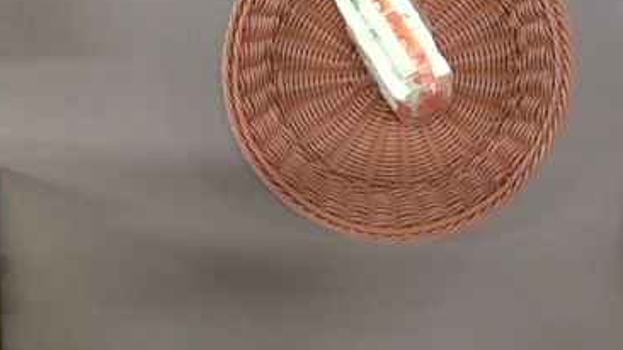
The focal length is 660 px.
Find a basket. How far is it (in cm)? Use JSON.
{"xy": [320, 135], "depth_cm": 61.0}
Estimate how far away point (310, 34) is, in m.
0.590
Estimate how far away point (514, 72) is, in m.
0.588
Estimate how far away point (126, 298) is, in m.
0.666
